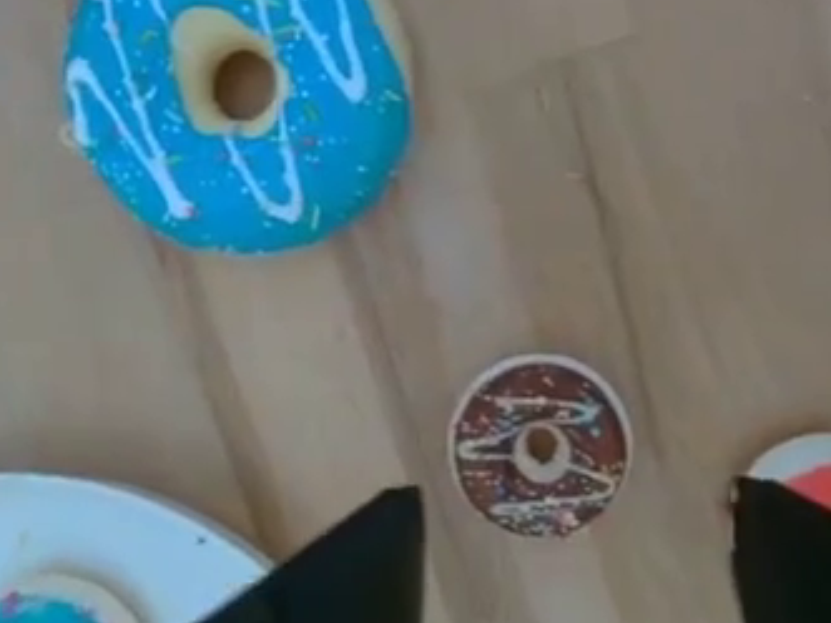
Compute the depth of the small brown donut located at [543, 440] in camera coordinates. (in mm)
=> ~212 millimetres
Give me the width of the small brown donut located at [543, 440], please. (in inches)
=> ~1.9 inches
